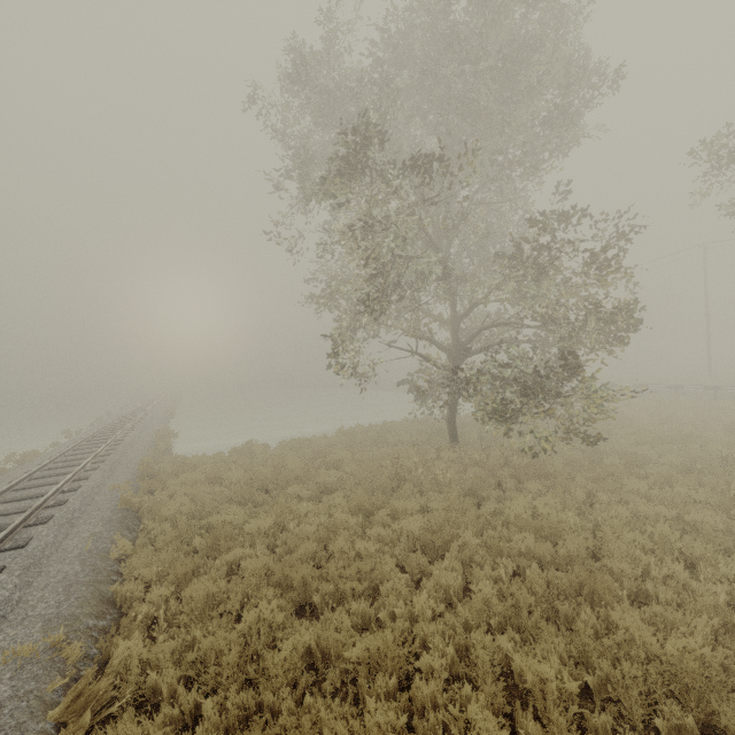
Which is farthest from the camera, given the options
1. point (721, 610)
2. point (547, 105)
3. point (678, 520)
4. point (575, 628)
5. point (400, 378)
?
point (400, 378)

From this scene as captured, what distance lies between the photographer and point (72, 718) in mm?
4125

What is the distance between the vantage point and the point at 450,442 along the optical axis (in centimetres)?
1430

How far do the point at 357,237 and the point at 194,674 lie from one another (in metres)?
9.37

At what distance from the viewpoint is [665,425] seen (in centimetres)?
1608

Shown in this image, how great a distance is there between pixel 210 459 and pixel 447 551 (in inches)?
451

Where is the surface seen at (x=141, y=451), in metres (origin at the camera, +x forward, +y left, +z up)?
(17.83, 10.95, -4.09)

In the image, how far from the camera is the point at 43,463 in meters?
14.6

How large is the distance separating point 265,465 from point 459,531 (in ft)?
31.4

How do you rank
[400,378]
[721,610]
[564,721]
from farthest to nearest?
[400,378] > [721,610] > [564,721]

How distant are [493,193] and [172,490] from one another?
16878 mm

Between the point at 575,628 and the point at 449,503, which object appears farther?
the point at 449,503

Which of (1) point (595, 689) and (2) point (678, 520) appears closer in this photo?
(1) point (595, 689)

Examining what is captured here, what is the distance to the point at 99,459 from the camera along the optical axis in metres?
15.4

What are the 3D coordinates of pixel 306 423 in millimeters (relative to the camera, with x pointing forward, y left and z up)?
(28562, 4775, -4329)

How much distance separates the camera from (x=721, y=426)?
15242mm

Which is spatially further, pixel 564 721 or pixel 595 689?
pixel 595 689

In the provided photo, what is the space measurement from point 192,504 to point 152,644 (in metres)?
5.13

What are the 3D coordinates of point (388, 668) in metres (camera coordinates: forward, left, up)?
(4.54, -0.26, -3.72)

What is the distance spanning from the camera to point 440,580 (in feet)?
20.0

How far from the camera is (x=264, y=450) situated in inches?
666
